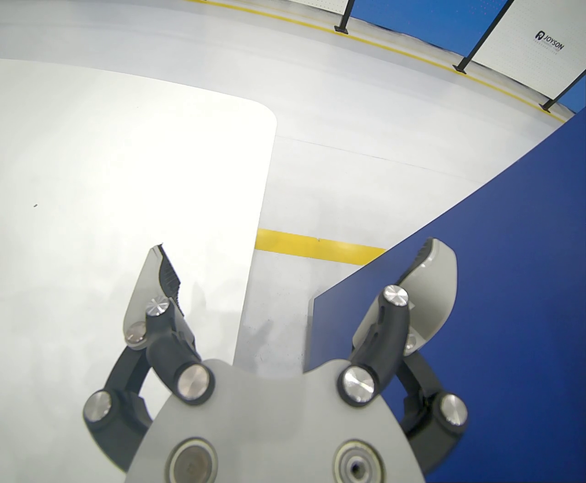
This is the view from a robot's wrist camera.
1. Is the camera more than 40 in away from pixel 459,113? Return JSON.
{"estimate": true}
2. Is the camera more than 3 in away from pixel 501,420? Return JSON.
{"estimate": true}
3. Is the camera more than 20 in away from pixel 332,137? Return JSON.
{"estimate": true}
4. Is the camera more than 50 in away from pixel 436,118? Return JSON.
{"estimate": true}
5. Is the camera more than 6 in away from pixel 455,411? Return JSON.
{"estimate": false}
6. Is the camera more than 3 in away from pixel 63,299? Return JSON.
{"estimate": true}
